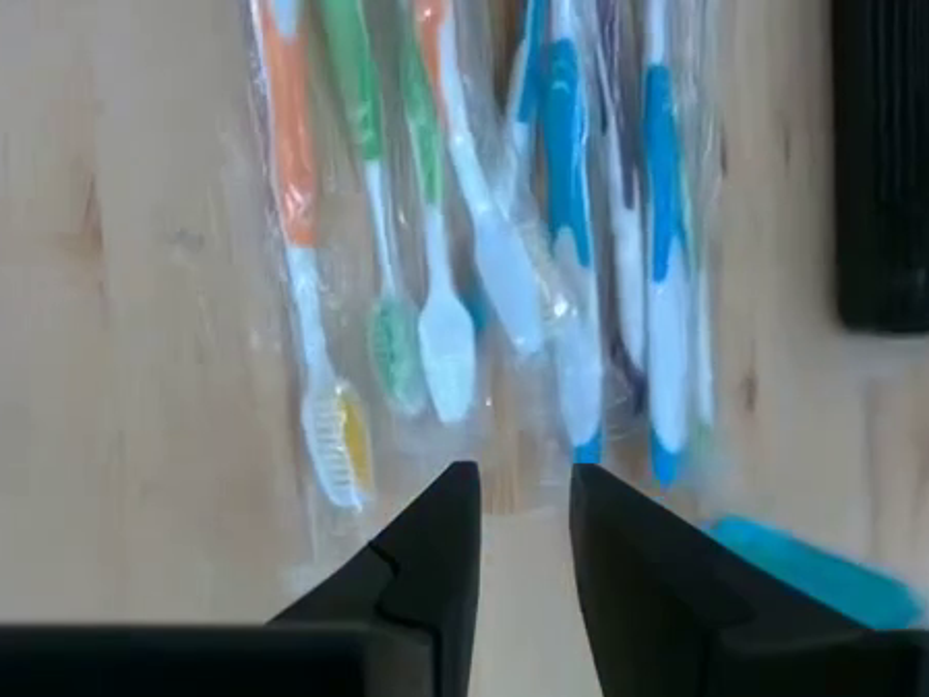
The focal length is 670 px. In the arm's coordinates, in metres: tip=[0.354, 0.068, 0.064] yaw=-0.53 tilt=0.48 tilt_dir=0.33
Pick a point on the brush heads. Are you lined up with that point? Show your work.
Brush heads: pixel (443, 373)
Where the gripper would land: (407, 442)
Error right in the image ≈ 0.010 m
Error up in the image ≈ 0.019 m
Image right, in the arm's axes = (cos(yaw), sin(yaw)) = (cos(-0.53), sin(-0.53)) = (0.863, -0.506)
Image up, in the arm's axes = (-sin(yaw), cos(yaw)) = (0.506, 0.863)
Move = error right × image right + error up × image up = 0.010 × (0.863, -0.506) + 0.019 × (0.506, 0.863) = (0.018, 0.011) m
New position = tip + move = (0.354, 0.068) + (0.018, 0.011) = (0.372, 0.079) m
Length of the move = √(0.018² + 0.011²) = 0.021 m
Lined up (within 0.02 m)? 0.021 ≥ 0.02, so no
